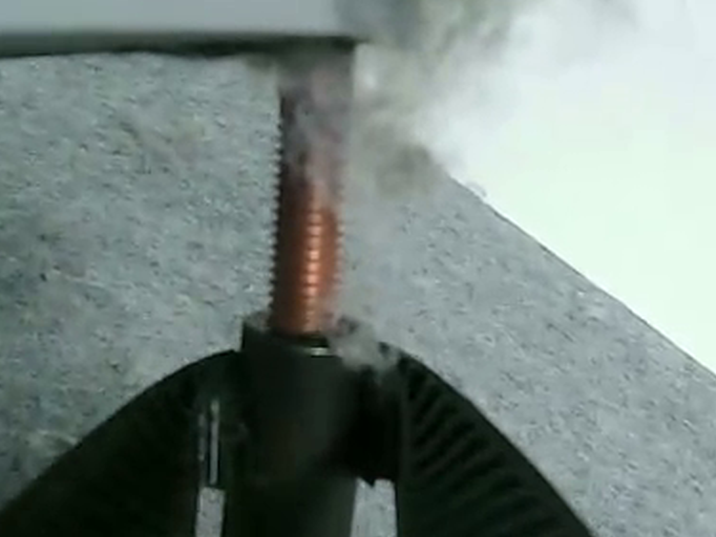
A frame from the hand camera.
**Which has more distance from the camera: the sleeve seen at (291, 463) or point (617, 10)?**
point (617, 10)

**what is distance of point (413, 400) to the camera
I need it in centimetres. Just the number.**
11.7

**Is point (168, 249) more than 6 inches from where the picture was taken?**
yes

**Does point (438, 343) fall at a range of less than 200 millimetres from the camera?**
no

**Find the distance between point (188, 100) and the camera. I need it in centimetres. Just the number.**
43.2

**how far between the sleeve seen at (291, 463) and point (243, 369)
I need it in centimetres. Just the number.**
1.4

